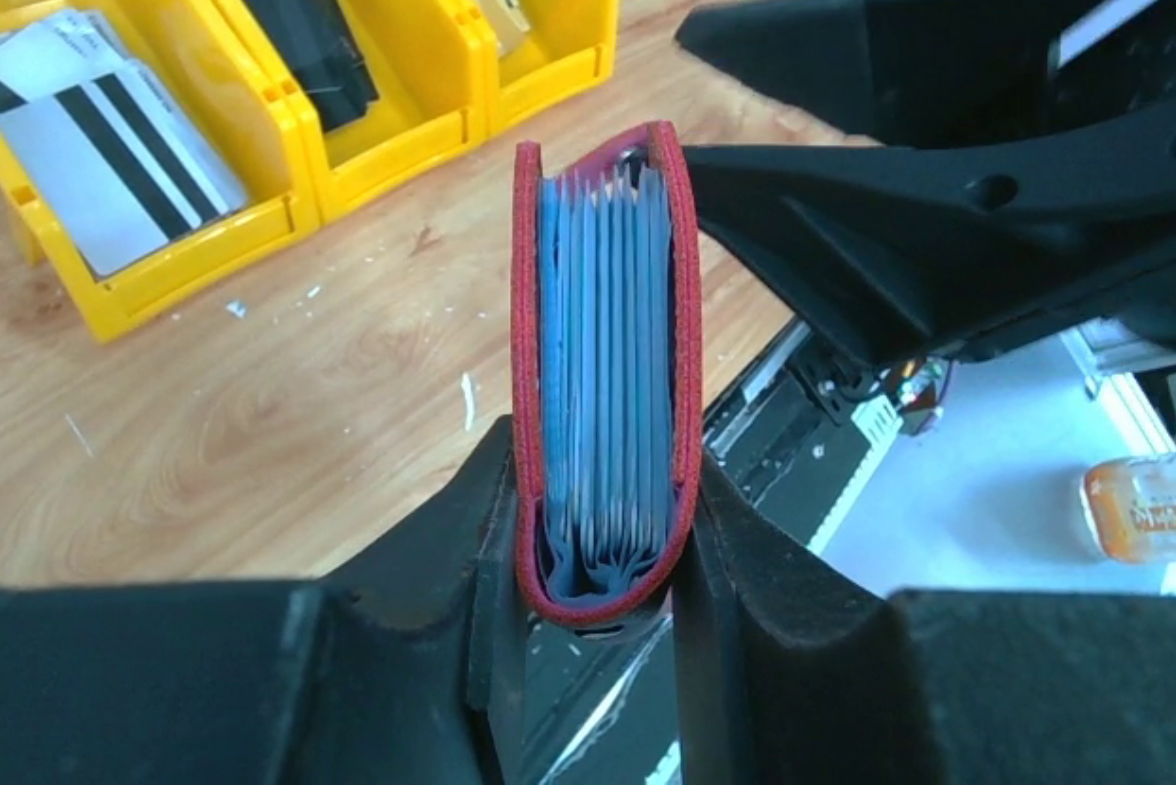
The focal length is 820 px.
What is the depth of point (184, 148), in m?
0.411
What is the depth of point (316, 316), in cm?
44.8
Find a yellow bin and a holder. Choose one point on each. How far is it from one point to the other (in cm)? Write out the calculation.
Yellow bin: at (271, 210), depth ≈ 40.3 cm
Holder: at (604, 369), depth ≈ 11.2 cm
Gap across the image ≈ 18.2 cm
Depth gap = 40.3 - 11.2 = 29.1 cm
Total distance = sqrt(gap across the image^2 + depth gap^2) = sqrt(18.2^2 + 29.1^2) = 34.3 cm
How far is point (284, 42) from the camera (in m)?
0.453
